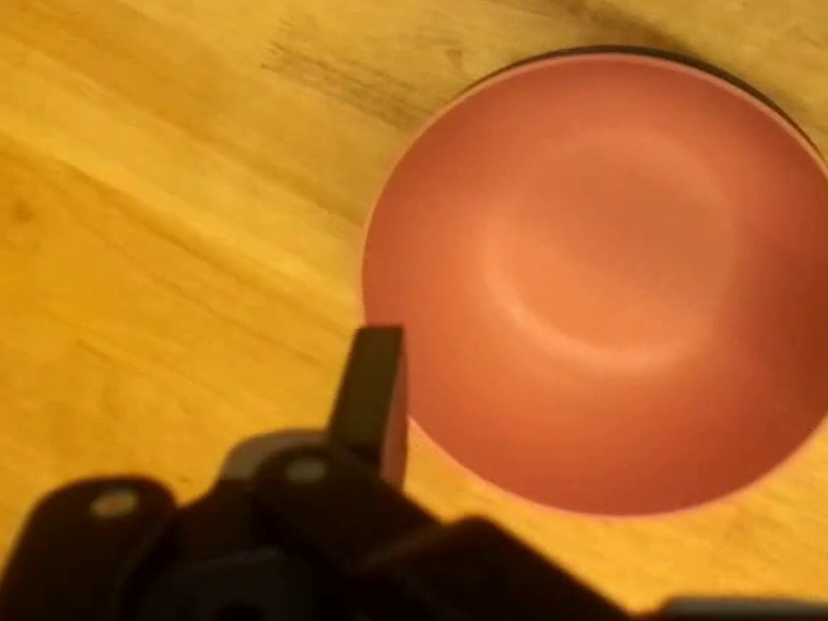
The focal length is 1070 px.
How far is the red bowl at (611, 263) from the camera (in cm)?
39.3
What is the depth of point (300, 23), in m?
0.435
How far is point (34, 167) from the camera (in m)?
0.474
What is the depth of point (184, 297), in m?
0.481
